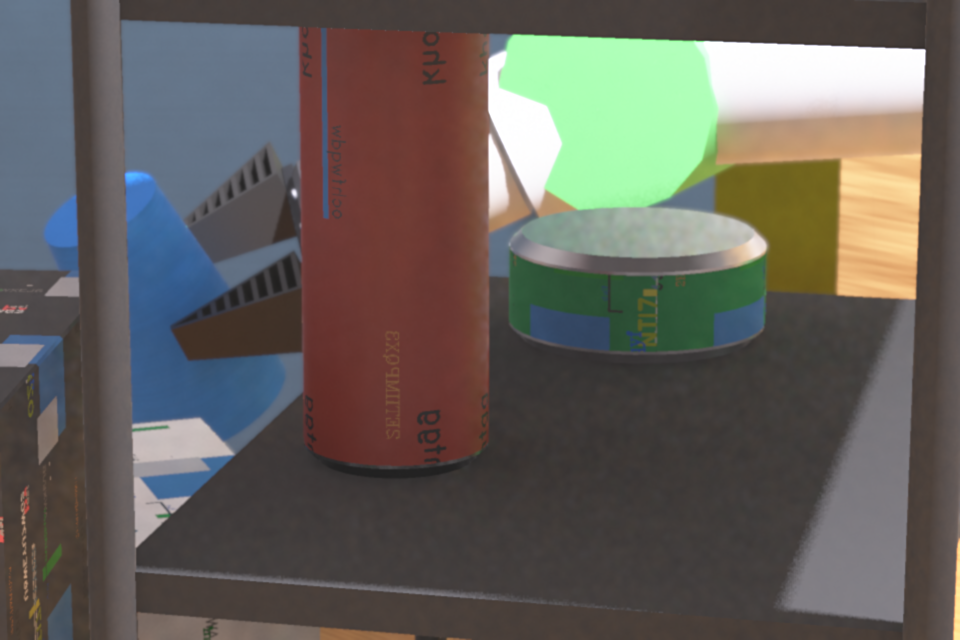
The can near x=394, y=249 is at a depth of 83cm.
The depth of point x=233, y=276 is 323cm.
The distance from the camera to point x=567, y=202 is 131cm.
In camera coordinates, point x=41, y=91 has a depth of 318cm.
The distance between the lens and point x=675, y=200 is 321cm.
